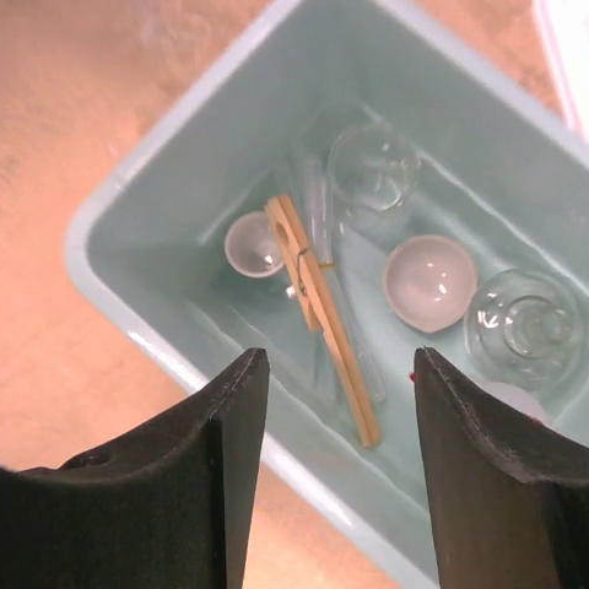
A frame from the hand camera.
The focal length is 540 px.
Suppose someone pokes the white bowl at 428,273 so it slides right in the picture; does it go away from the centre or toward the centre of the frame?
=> Away from the centre.
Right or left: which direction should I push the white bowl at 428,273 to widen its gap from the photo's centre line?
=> Right.
